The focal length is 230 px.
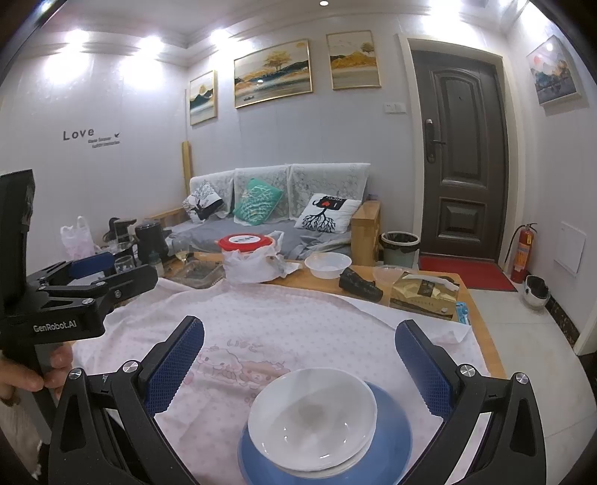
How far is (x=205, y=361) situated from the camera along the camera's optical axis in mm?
371

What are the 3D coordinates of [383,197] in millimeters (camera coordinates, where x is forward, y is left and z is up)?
(1696, -679, 448)

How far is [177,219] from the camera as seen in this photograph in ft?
7.02

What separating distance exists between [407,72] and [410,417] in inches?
80.59

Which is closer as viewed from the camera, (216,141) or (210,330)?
(210,330)

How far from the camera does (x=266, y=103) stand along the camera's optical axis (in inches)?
68.56

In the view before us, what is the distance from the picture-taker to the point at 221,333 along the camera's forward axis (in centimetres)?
45.2

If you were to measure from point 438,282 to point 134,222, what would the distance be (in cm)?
94.5

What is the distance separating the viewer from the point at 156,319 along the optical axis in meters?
0.48

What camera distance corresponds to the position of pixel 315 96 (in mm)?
1583

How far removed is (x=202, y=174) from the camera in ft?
7.38

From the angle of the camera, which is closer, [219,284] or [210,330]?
[210,330]

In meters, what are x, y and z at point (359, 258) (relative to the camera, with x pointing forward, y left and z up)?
(1.168, -0.323, -0.022)

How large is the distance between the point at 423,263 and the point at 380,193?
703mm

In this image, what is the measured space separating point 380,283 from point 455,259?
5.460 feet

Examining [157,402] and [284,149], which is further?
[284,149]

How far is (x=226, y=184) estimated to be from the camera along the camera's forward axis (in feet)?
6.69

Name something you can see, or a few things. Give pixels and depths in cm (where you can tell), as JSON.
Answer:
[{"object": "blue plate", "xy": [392, 448]}, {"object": "pink cartoon cloth", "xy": [280, 317], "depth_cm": 50.3}]
